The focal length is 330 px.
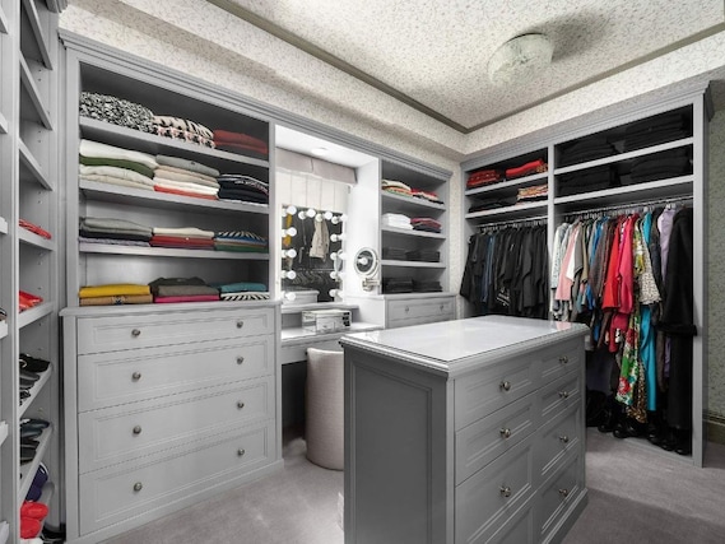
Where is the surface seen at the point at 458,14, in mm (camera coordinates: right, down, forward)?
(538, -1455, 1910)

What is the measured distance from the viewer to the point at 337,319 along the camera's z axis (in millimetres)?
2612

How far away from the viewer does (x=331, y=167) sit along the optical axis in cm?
296

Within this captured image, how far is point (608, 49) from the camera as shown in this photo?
7.26ft

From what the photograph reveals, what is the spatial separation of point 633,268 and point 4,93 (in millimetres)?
3276

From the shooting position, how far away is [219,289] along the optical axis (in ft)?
6.50

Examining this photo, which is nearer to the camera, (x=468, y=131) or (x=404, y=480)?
(x=404, y=480)

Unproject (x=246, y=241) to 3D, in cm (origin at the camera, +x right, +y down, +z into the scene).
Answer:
(-73, -19, 208)

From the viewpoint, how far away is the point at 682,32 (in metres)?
2.07

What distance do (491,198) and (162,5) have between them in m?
3.21

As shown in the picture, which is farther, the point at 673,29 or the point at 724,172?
the point at 724,172

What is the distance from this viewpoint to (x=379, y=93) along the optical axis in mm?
2671

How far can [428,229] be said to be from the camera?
11.3 ft

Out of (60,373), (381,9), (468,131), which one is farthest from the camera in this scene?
(468,131)

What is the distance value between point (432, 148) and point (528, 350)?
2524 mm

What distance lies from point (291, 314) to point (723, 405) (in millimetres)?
3323

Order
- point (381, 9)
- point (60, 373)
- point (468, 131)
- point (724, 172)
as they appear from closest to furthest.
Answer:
point (60, 373) → point (381, 9) → point (724, 172) → point (468, 131)

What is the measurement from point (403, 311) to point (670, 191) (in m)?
2.18

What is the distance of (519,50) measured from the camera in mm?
2026

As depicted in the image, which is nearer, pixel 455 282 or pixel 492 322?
pixel 492 322

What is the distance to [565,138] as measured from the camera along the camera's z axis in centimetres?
286

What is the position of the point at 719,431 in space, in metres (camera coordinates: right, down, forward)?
(2.60, 1.17, 2.53)

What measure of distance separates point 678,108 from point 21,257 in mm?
3981
